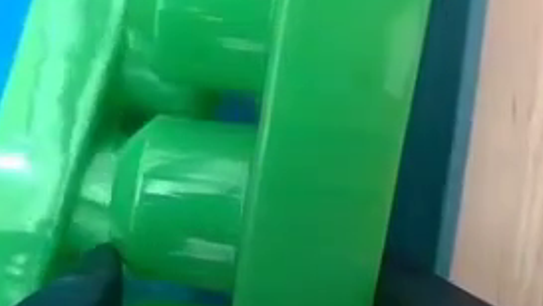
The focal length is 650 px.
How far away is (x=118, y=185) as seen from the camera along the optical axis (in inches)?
3.75

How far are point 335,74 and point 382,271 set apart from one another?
0.029 meters

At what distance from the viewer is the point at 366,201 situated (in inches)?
3.42

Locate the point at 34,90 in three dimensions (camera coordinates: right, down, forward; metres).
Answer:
(-0.042, -0.011, 0.109)

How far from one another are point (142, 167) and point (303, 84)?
27 mm

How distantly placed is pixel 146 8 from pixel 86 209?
3.8cm

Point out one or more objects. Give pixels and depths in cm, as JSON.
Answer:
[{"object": "long green studded plastic brick", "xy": [307, 181], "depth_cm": 8.6}]

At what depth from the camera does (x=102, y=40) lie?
110 mm

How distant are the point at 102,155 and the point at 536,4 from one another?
117mm

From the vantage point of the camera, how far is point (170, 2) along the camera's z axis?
0.090 m

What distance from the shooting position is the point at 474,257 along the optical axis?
0.541 feet

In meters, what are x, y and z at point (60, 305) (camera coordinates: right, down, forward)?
(-0.026, 0.019, 0.076)

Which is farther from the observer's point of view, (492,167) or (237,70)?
(492,167)

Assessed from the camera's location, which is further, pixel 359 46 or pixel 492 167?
pixel 492 167

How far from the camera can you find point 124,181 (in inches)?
3.72

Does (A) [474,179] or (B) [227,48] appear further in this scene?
(A) [474,179]

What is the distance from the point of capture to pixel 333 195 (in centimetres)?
8.7

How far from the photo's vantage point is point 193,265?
0.306 ft
